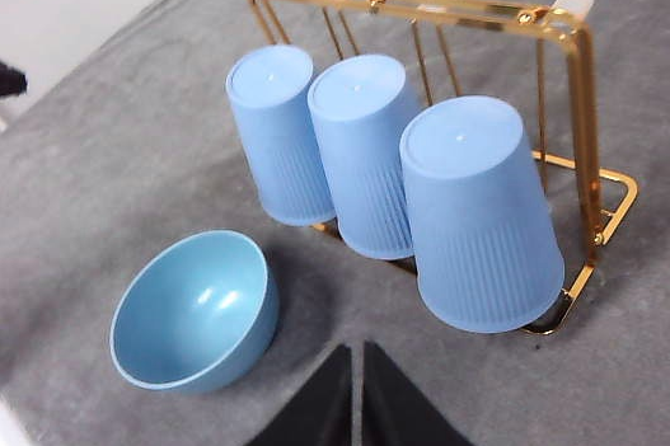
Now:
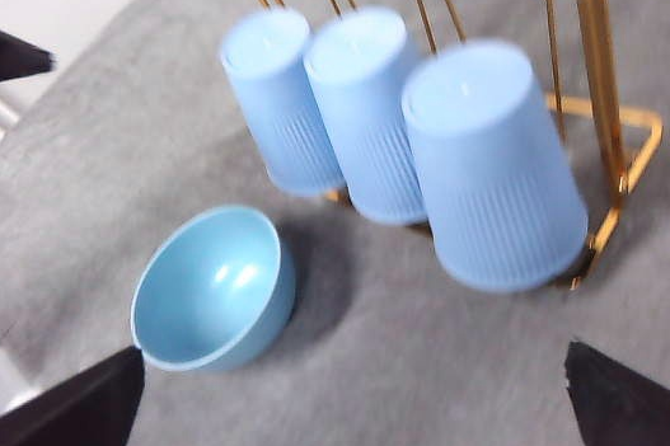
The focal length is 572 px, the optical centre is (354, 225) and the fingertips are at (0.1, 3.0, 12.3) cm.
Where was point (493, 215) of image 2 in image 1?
[477, 259]
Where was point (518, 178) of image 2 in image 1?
[502, 225]
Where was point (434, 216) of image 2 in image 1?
[420, 255]
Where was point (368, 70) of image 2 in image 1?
[367, 110]
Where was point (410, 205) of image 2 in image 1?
[397, 243]
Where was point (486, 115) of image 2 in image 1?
[478, 163]
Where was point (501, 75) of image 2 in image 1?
[494, 127]
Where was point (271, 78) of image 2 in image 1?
[272, 109]
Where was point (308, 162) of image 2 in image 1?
[301, 192]
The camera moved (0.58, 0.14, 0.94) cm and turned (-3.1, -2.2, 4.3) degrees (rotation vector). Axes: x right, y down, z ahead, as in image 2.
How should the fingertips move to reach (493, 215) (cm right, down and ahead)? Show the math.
Match in image 1: (477, 259)
Lens distortion: small
Corrected for the turn = (477, 259) rotated by (3.1, 2.2, -4.3) degrees = (501, 218)
Parallax in x = 501 − 493 = 8 px, too small to triangulate
Estimated depth ≈ 25.5 cm
Right of the camera = (x − centre x) × depth ÷ focal length = (493 − 354) × 25.5 ÷ 572 = 6.2 cm
Down from the camera = (y − centre y) × depth ÷ focal length = (215 − 225) × 25.5 ÷ 572 = -0.4 cm
From the fingertips = (right, down, depth) − fingertips = (6.2, -0.4, 25.5) − (0.1, 3.0, 12.3) = (6.1, -3.4, 13.2) cm
Between the fingers? no
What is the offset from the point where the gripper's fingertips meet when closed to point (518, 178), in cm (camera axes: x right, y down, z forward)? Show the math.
Match in image 1: (502, 225)
Lens distortion: small
Corrected for the turn = (502, 225) rotated by (3.1, 2.2, -4.3) degrees = (524, 182)
Parallax in x = 524 − 518 = 6 px, too small to triangulate
Estimated depth ≈ 24.3 cm
Right of the camera = (x − centre x) × depth ÷ focal length = (518 − 354) × 24.3 ÷ 572 = 7.0 cm
Down from the camera = (y − centre y) × depth ÷ focal length = (178 − 225) × 24.3 ÷ 572 = -2.0 cm
From the fingertips = (right, down, depth) − fingertips = (7.0, -2.0, 24.3) − (0.1, 3.0, 12.3) = (6.9, -5.0, 12.0) cm
Between the fingers? no
